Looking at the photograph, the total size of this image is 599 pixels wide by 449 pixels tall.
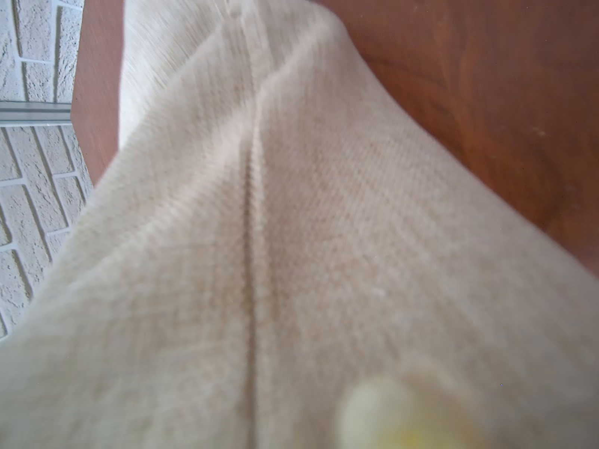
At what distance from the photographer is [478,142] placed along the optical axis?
95 millimetres

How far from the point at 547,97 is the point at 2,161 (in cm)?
79.4

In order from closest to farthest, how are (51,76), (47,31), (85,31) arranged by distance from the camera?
(85,31) < (47,31) < (51,76)

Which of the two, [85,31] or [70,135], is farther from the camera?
[70,135]

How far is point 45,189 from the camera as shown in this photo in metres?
0.52

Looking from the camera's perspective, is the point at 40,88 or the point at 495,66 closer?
the point at 495,66

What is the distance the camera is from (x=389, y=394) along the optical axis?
72 mm

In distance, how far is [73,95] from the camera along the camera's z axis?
0.42m

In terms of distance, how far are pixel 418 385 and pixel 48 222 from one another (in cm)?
73.6

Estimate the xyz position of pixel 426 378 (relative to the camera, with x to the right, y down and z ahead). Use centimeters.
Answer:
(3.5, 4.0, 7.4)

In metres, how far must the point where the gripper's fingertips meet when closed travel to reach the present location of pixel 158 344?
0.05

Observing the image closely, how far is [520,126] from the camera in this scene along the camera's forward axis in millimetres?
88

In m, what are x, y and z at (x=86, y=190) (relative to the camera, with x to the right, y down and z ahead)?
(-0.508, -0.076, 0.564)

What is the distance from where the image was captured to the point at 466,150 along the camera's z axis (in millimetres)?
98

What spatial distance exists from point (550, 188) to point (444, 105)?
0.139 feet

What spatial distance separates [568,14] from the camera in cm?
7.6

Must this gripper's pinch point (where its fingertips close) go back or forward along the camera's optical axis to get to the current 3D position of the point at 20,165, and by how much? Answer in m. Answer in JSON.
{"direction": "forward", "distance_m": 0.394}

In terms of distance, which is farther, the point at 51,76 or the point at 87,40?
the point at 51,76

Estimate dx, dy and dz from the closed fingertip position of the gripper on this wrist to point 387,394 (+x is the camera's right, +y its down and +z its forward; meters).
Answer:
(0.030, -0.005, -0.023)

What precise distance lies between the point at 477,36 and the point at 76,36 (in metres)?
0.58

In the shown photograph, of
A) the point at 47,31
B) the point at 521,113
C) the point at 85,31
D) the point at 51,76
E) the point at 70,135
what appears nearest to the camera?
the point at 521,113

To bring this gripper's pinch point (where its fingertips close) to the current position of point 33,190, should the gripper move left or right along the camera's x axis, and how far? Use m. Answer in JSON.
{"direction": "left", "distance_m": 0.568}

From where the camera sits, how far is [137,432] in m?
0.06

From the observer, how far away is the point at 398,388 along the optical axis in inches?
2.87

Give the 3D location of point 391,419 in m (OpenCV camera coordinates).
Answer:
(0.024, 0.048, 0.070)
